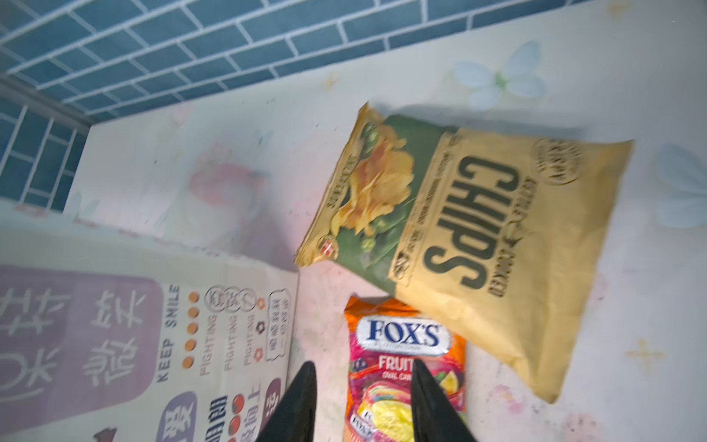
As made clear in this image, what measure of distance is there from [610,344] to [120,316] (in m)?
0.399

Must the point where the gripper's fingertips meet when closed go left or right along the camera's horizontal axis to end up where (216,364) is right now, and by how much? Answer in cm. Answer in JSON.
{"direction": "left", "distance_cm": 11.9}

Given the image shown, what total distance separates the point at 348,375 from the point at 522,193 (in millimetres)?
247

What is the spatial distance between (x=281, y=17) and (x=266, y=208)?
27.4 centimetres

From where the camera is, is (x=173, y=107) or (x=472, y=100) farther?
(x=173, y=107)

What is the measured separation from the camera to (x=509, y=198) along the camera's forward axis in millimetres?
223

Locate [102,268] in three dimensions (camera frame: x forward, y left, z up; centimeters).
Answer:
(14.7, 15.2, -2.0)

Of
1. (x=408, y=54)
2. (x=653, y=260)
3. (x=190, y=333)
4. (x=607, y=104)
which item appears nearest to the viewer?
(x=190, y=333)

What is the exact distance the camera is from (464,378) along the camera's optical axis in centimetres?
24.6

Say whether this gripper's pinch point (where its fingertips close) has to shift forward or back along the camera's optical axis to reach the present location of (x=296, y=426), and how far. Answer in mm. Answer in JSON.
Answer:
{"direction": "back", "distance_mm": 28}

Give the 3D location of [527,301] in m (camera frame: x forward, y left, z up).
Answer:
(0.215, -0.144, -0.056)

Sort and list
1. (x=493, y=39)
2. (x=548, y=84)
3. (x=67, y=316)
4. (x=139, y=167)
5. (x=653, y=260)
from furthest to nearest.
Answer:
(x=139, y=167) > (x=493, y=39) > (x=548, y=84) > (x=653, y=260) > (x=67, y=316)

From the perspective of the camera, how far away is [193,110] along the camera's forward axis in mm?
510

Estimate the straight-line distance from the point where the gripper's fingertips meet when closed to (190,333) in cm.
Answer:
16.1

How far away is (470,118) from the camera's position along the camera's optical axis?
33.1cm

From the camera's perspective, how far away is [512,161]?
232mm

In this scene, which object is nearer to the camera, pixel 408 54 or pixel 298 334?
pixel 298 334

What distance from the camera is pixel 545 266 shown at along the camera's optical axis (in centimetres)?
21.4

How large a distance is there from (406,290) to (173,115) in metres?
0.596

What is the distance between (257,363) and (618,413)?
1.121 feet

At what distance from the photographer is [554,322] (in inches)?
8.29

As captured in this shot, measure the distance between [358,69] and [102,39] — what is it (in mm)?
446

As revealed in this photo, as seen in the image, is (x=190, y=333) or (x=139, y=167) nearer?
(x=190, y=333)

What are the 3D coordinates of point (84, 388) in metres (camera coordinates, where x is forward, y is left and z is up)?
(0.133, 0.148, -0.079)

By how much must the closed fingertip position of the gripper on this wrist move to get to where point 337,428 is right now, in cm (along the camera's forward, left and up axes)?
(19.4, 2.5, -16.3)

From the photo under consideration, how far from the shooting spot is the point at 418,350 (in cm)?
26.0

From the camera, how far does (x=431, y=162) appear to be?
251 mm
